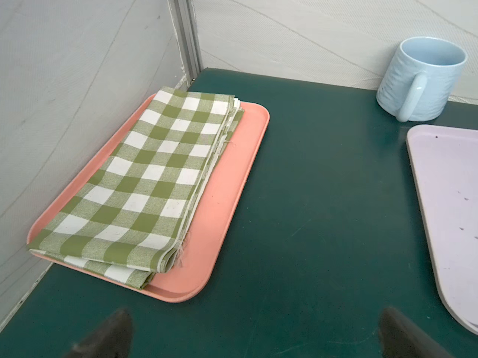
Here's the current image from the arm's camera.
hand lined up w/ the pink tray located at <222, 219> to within 40 mm? Format: JSON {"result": false}
How much further along its pointing direction must the tool tip go to reach the level of the pink tray located at <222, 219> in mm? Format: JSON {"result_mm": 183}
